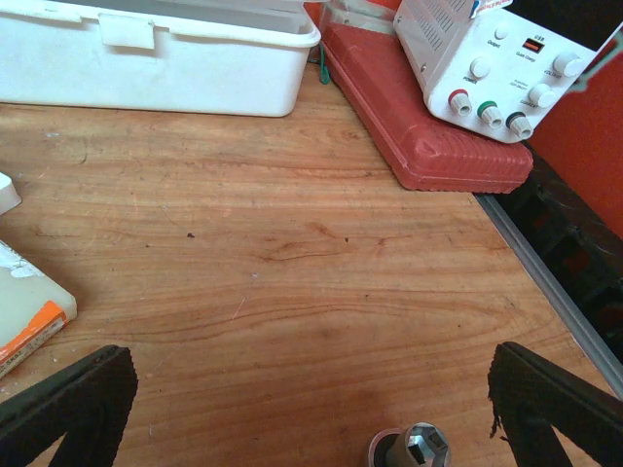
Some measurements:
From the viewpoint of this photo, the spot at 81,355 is 162 millimeters away.
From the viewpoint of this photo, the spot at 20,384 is 148 millimeters away.
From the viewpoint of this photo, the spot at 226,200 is 245 millimeters away.
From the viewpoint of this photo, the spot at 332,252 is 235 millimeters away.
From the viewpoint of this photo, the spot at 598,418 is 60 millimeters away.
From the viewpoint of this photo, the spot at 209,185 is 252 millimeters away.
